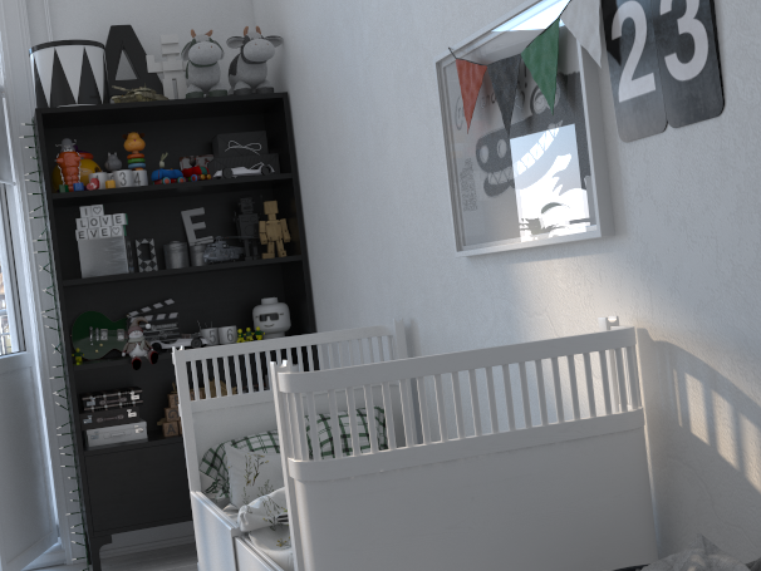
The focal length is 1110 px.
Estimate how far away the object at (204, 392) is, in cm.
426.3
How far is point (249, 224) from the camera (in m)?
4.245
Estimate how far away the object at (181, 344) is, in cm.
412.3
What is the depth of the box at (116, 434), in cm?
412.8
